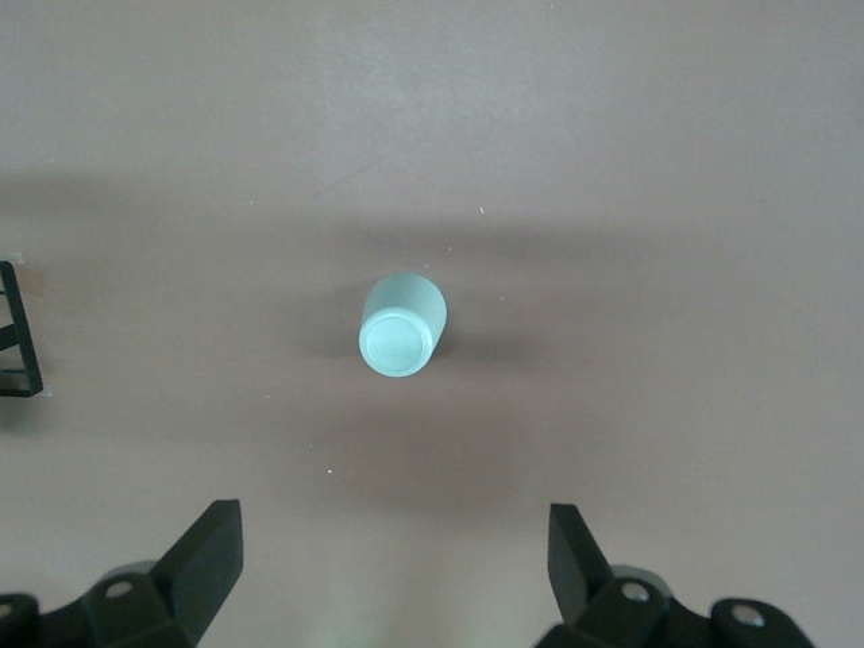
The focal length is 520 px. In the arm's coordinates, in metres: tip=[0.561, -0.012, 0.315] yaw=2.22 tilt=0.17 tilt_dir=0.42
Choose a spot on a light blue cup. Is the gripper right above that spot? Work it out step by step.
Light blue cup: pixel (407, 309)
Where the gripper would land: (431, 305)
Error right in the picture ≈ -0.017 m
Error up in the picture ≈ 0.004 m
Picture right, in the arm's axes = (cos(yaw), sin(yaw)) = (cos(2.22), sin(2.22)) = (-0.605, 0.797)
Picture up, in the arm's axes = (-sin(yaw), cos(yaw)) = (-0.797, -0.605)
Move = error right × picture right + error up × picture up = -0.017 × (-0.605, 0.797) + 0.004 × (-0.797, -0.605) = (0.007, -0.016) m
Goal = tip + move = (0.561, -0.012) + (0.007, -0.016) = (0.568, -0.028) m
Length of the move = √(0.007² + (-0.016)²) = 0.017 m
Lined up (within 0.02 m)? 0.017 < 0.02, so yes
